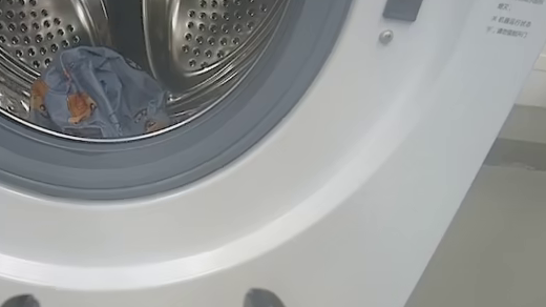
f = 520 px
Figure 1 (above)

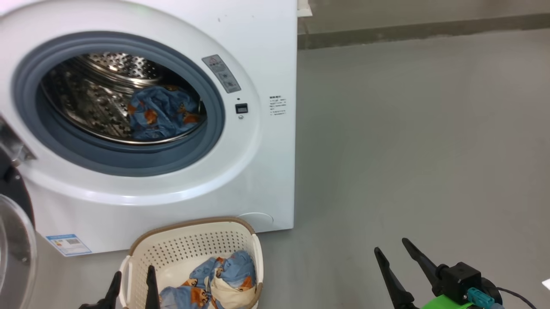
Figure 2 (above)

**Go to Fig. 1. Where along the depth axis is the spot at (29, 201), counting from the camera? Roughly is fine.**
361 millimetres.

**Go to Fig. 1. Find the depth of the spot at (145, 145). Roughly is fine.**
381 millimetres.

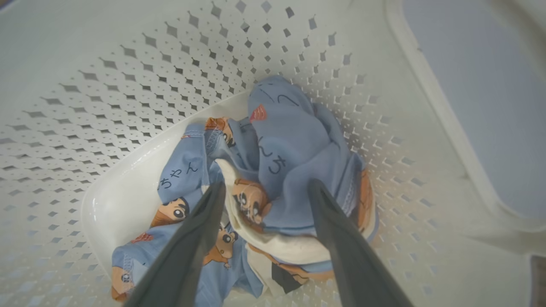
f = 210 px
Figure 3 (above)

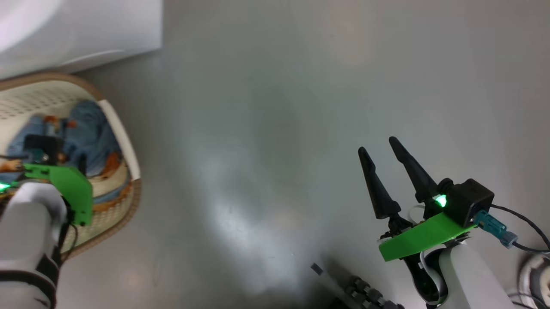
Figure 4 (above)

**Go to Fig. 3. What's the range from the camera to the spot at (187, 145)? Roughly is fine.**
190 millimetres.

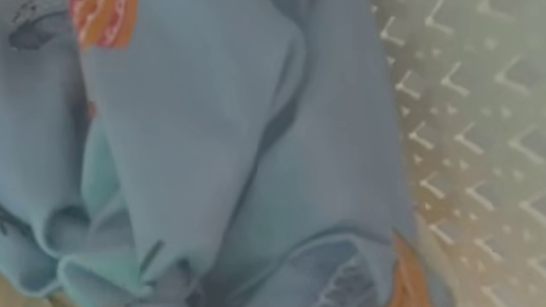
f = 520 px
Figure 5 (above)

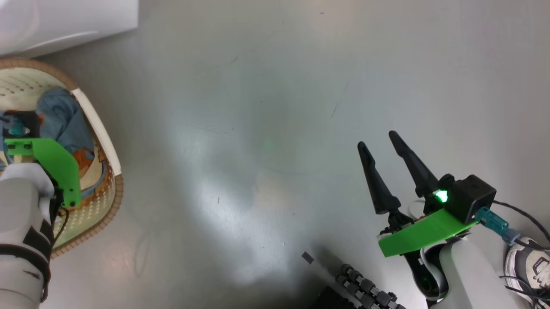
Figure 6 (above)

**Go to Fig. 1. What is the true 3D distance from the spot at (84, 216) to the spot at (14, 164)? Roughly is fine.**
67 millimetres.

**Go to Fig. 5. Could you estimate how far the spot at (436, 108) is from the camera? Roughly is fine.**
169 millimetres.

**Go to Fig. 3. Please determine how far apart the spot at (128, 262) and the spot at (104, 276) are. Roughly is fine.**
33 millimetres.

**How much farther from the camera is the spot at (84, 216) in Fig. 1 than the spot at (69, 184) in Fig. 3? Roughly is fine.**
214 millimetres.

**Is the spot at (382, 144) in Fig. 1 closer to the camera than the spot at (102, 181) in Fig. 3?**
No.

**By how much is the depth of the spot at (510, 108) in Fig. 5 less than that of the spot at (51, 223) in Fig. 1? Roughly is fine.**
209 millimetres.

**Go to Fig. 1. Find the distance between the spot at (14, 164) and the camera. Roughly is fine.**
344 millimetres.

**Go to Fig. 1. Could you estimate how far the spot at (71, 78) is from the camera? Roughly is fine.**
518 millimetres.

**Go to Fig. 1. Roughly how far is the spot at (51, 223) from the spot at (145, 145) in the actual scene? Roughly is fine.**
96 millimetres.

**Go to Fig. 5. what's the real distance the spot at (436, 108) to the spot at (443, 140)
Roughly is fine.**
10 millimetres.

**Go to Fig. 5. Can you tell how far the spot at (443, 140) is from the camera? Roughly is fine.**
171 millimetres.

